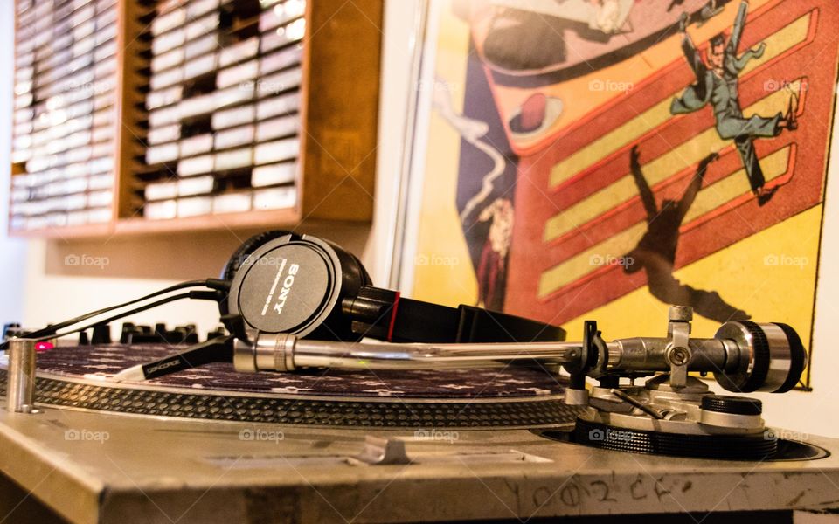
<question>what is distance of the chrome tonearm tube to the camera
Measure in m.</question>
<answer>0.544 m</answer>
